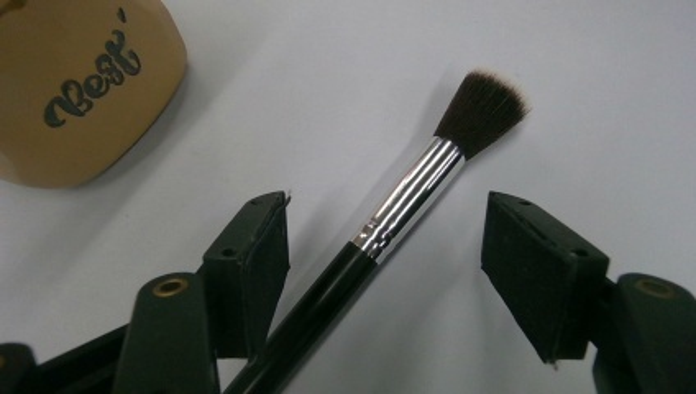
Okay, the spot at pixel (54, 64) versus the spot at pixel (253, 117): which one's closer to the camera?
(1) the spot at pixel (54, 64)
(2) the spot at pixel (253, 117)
(1) the spot at pixel (54, 64)

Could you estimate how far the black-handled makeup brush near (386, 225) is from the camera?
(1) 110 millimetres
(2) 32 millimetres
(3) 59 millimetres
(1) 110 millimetres

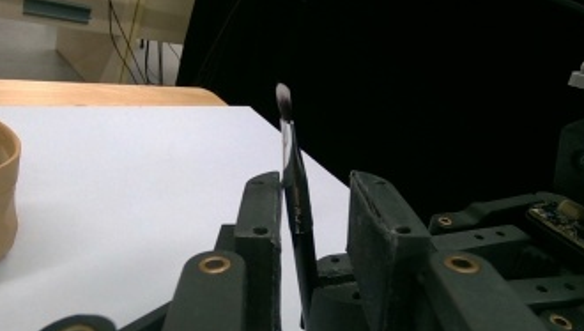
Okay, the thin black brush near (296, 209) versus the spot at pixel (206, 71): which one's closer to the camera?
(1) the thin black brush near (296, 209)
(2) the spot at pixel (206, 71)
(1) the thin black brush near (296, 209)

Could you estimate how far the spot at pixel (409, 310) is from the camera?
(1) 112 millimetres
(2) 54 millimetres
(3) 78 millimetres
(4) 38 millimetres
(3) 78 millimetres

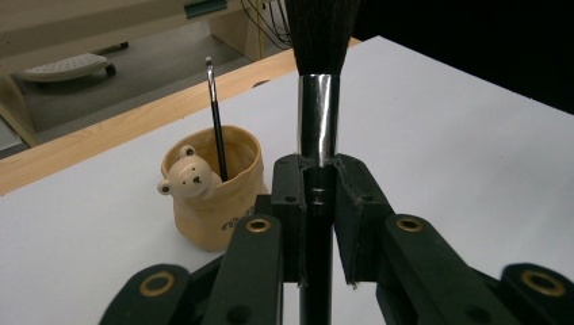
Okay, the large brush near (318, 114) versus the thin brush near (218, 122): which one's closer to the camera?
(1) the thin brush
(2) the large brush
(2) the large brush

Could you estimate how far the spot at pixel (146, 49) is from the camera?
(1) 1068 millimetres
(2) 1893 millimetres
(2) 1893 millimetres

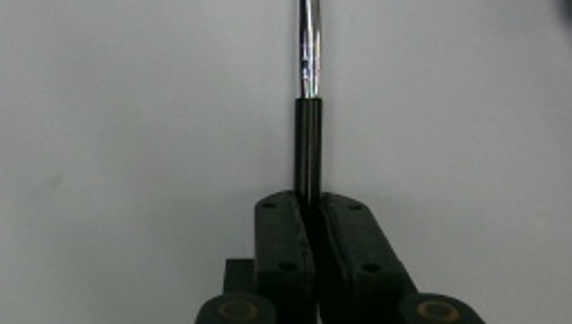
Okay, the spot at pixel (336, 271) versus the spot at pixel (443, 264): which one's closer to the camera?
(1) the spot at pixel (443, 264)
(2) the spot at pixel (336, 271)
(2) the spot at pixel (336, 271)

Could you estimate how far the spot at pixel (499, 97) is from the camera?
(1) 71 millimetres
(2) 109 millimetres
(2) 109 millimetres

